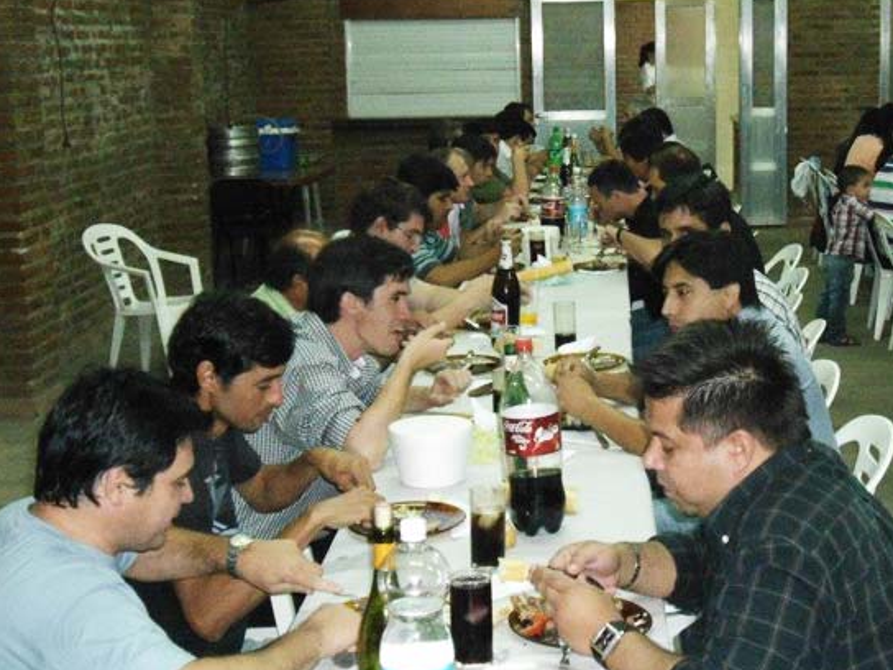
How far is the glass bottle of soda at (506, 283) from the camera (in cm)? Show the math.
Edge pixels: (507, 239), (507, 326)
True size ≈ 30.4 cm
Size in pixels = 326 - 239 = 87 px
Focal length ≈ 1420 px
Depth = focal length × true size / size in pixels = 1420 × 30.4 / 87 = 496.2 cm
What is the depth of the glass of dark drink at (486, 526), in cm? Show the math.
Edge pixels: (488, 484), (488, 568)
True size ≈ 16.4 cm
Size in pixels = 568 - 484 = 84 px
Depth = focal length × true size / size in pixels = 1420 × 16.4 / 84 = 277.2 cm
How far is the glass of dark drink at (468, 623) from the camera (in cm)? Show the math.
Edge pixels: (470, 569), (472, 665)
True size ≈ 15.8 cm
Size in pixels = √((472 - 470)² + (665 - 569)²) = 96 px
Depth = focal length × true size / size in pixels = 1420 × 15.8 / 96 = 233.7 cm
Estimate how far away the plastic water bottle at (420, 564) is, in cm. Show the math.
Edge pixels: (420, 514), (420, 596)
True size ≈ 12.9 cm
Size in pixels = 596 - 514 = 82 px
Depth = focal length × true size / size in pixels = 1420 × 12.9 / 82 = 223.4 cm
